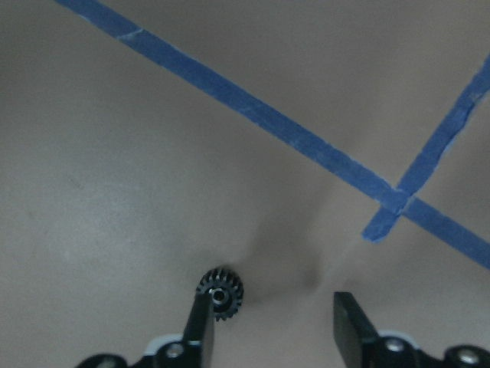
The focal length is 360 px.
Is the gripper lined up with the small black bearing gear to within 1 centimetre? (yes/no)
no
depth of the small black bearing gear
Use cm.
16.3 centimetres
